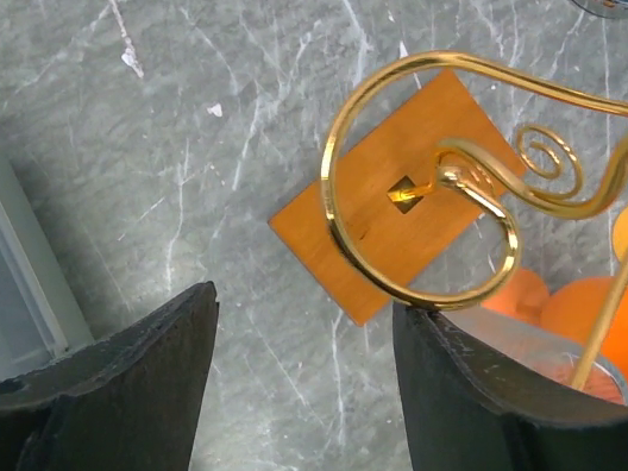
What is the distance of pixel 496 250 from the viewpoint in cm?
48.4

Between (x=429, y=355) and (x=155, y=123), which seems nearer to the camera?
(x=429, y=355)

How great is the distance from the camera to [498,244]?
1.589 ft

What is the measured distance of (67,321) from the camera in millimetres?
356

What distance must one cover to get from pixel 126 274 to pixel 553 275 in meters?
0.394

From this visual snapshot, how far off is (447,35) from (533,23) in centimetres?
9.1

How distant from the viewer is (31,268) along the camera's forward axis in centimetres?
31.5

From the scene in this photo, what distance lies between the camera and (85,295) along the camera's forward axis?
42.1 centimetres

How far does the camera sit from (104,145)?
42.4cm

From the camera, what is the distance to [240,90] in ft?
1.452

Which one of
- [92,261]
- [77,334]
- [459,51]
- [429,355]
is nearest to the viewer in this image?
[429,355]

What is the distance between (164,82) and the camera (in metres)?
0.432

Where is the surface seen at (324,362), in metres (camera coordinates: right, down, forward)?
(0.009, 0.112, 0.456)

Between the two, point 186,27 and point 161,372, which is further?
point 186,27

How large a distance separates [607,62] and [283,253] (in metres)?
0.375

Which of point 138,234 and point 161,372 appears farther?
point 138,234

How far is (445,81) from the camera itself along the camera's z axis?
45.4 cm

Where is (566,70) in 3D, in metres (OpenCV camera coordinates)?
(0.248, -0.162, 0.496)

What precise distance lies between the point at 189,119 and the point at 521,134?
29.6 centimetres

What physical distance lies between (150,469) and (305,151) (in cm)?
37.8

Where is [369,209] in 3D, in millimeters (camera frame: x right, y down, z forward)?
(48, -22, 442)

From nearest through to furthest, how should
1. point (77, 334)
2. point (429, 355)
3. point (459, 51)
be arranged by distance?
point (429, 355), point (77, 334), point (459, 51)

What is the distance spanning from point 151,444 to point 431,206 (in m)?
0.388
